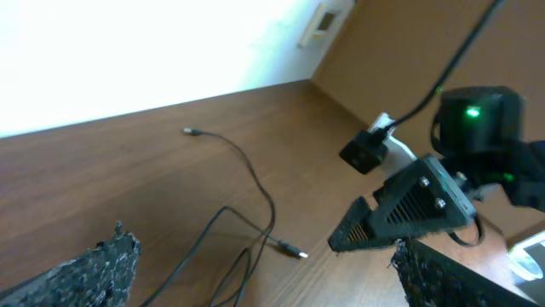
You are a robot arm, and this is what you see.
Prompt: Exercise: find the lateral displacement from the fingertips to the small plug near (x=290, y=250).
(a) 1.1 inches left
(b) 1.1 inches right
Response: b

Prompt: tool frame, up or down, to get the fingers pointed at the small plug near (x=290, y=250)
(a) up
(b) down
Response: b

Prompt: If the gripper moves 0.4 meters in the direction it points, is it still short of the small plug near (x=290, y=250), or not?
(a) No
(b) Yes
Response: a

